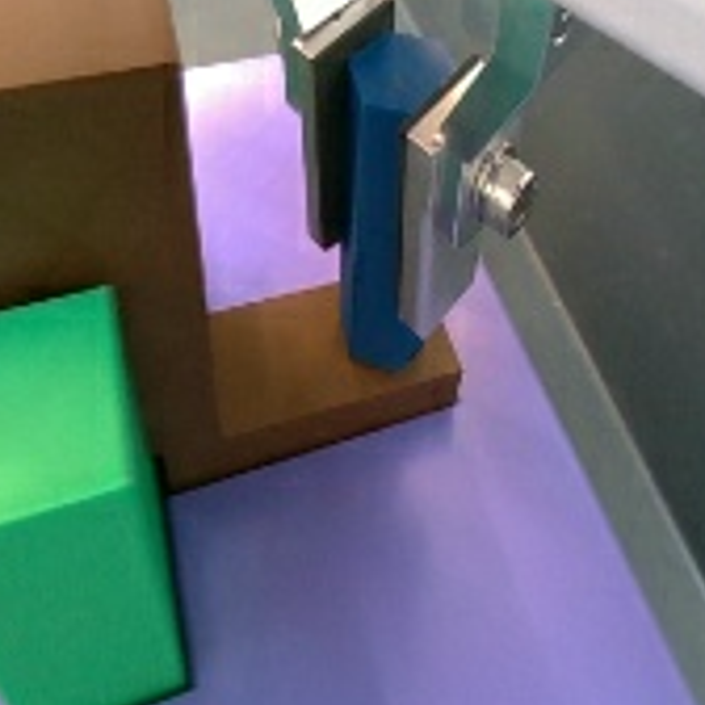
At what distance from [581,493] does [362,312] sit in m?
0.062

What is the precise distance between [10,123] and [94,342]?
26 millimetres

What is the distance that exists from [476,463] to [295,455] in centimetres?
4.4

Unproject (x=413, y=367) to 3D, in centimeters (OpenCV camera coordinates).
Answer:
(1.5, 0.3, 16.0)

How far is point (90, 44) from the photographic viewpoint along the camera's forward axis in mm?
95

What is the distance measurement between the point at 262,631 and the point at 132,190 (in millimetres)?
72

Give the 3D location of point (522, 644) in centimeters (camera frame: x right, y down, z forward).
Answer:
(3.6, 4.6, 13.7)

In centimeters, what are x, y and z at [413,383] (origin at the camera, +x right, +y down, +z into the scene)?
(1.5, 0.6, 15.8)

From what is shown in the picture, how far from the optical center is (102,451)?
94 mm

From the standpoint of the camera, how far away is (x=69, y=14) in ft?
0.324

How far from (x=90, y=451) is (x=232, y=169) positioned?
12.8cm

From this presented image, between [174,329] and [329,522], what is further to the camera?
[329,522]

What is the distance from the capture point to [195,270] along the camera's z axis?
0.386 feet

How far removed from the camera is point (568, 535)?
0.150 meters

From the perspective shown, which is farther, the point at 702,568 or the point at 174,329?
the point at 702,568

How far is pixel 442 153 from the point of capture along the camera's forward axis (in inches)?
5.02

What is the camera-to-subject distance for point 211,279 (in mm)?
185

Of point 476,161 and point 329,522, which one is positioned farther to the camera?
point 329,522

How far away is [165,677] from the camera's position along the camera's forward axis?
0.127 metres

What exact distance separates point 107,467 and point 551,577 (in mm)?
98

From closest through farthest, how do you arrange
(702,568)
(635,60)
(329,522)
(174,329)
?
(174,329) → (329,522) → (702,568) → (635,60)

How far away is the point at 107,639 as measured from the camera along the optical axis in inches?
4.42

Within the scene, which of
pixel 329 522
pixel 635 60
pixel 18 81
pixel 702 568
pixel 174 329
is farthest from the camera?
pixel 635 60
